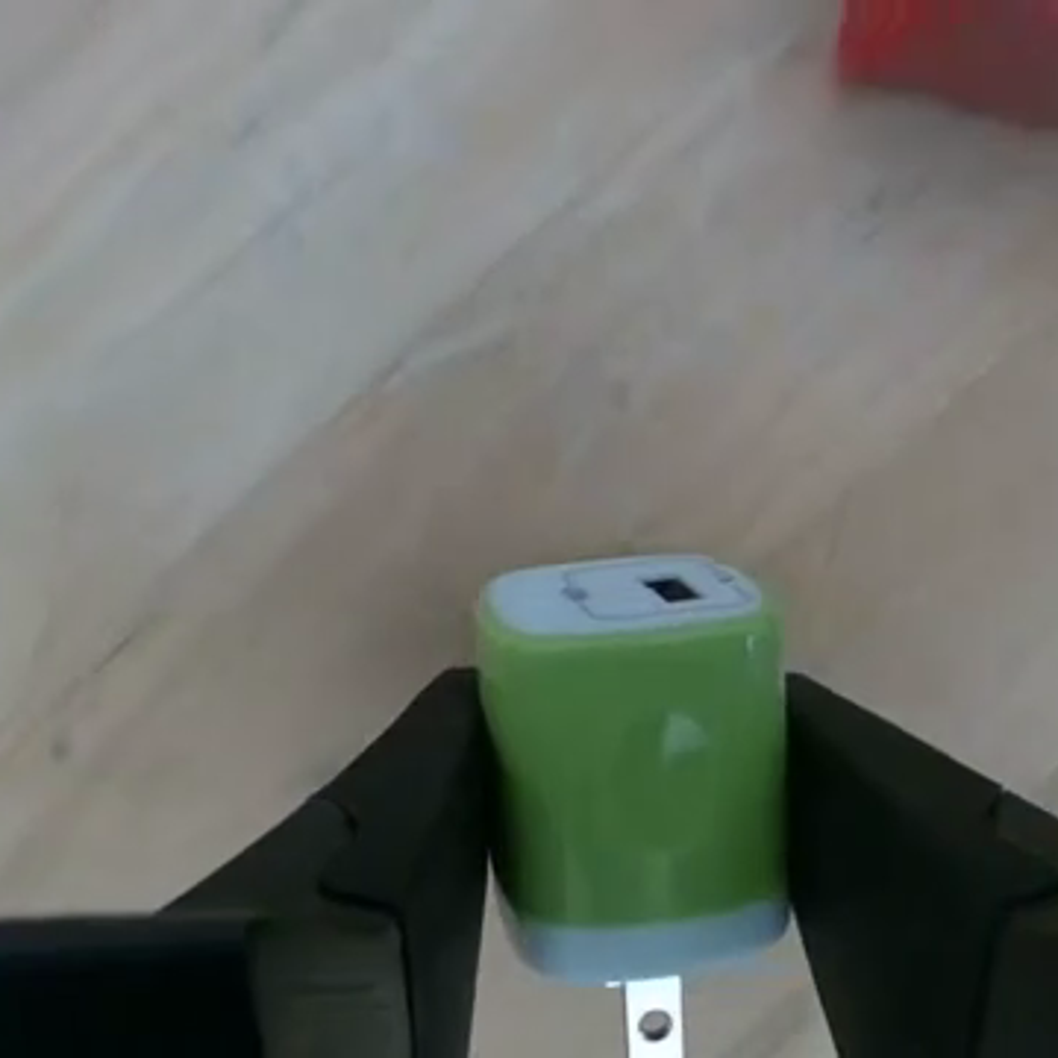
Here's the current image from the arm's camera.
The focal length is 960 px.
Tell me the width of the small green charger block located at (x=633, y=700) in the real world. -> From the image, the width of the small green charger block located at (x=633, y=700) is estimated at 2.6 centimetres.
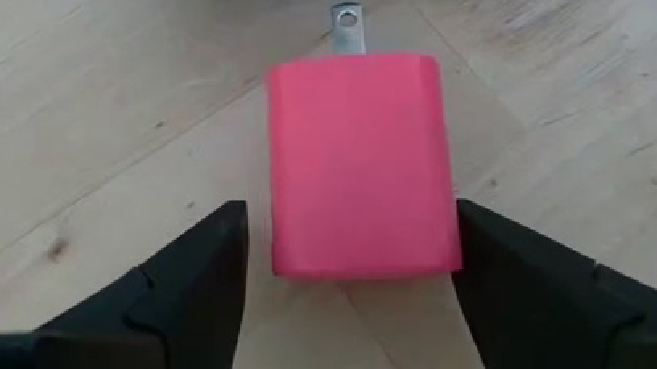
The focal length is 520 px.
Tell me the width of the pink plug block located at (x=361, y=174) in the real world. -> From the image, the width of the pink plug block located at (x=361, y=174) is estimated at 3.0 centimetres.
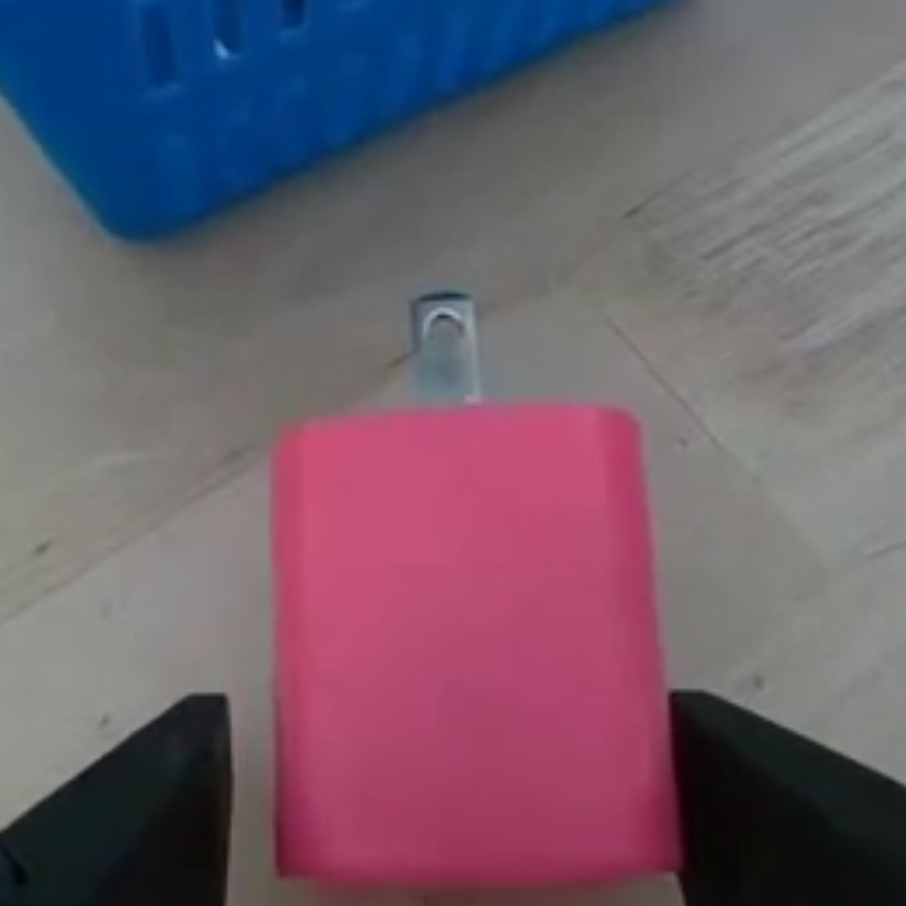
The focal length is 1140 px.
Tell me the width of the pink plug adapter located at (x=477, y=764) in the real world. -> From the image, the width of the pink plug adapter located at (x=477, y=764) is estimated at 2.9 centimetres.
